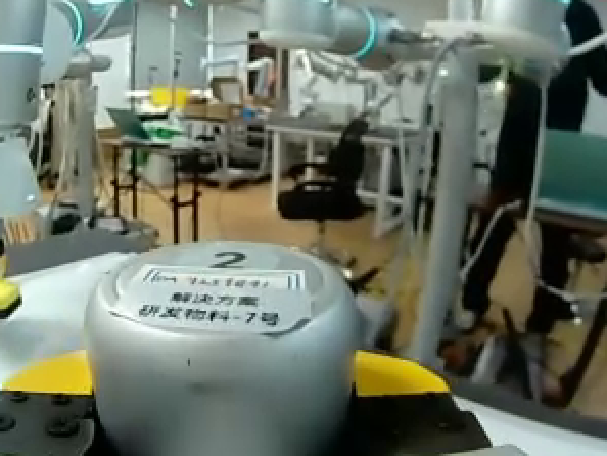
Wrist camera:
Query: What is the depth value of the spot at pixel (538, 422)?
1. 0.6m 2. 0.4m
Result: 2. 0.4m
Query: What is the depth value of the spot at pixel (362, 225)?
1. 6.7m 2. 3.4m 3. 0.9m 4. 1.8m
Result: 2. 3.4m
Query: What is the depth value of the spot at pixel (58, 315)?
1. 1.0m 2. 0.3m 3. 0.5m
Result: 3. 0.5m
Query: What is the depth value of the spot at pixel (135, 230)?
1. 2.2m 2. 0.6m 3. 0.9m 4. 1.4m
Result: 1. 2.2m
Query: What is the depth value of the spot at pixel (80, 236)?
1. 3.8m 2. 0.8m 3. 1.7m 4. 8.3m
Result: 2. 0.8m
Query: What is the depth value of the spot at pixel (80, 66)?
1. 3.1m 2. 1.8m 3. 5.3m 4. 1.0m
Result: 2. 1.8m
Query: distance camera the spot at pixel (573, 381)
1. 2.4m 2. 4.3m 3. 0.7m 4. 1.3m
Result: 4. 1.3m
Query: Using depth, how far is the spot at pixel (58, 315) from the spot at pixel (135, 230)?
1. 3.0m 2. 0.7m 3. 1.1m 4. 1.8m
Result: 4. 1.8m
